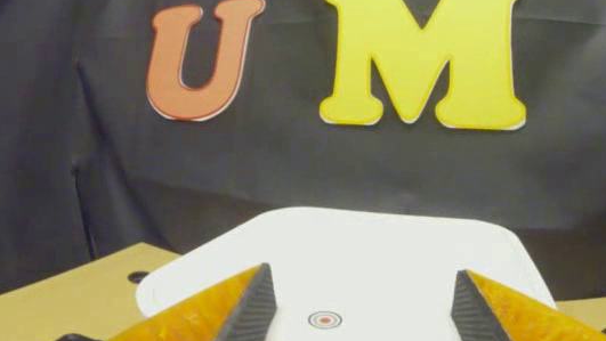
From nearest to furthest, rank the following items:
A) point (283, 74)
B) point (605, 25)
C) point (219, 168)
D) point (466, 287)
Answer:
point (466, 287)
point (605, 25)
point (283, 74)
point (219, 168)

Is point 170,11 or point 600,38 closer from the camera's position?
point 600,38

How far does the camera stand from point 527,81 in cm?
46.7

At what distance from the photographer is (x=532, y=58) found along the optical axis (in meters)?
0.457

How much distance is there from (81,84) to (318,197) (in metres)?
0.776

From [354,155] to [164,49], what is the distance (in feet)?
1.742

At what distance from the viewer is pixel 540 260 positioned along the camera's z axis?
496 mm

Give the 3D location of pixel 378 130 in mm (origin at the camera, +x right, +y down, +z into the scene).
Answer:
(127, -76, 600)

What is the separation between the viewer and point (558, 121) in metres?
0.450

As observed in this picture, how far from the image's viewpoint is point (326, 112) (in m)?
0.633

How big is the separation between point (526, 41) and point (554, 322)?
1.758ft

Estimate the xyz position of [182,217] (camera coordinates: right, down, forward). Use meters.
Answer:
(-0.282, 0.125, 0.804)

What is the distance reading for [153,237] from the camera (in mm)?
870

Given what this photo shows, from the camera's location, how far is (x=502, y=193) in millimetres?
511

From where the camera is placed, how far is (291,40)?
0.639 metres

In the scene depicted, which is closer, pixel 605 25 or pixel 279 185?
pixel 605 25

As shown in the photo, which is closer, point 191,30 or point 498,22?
point 498,22

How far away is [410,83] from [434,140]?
0.376 feet

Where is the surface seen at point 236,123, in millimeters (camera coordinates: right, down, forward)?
(-133, -102, 709)

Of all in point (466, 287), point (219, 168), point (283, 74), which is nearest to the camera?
point (466, 287)

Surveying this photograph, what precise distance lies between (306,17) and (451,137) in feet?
1.191

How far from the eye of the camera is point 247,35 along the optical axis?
2.229 ft

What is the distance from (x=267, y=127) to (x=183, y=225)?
0.344 m
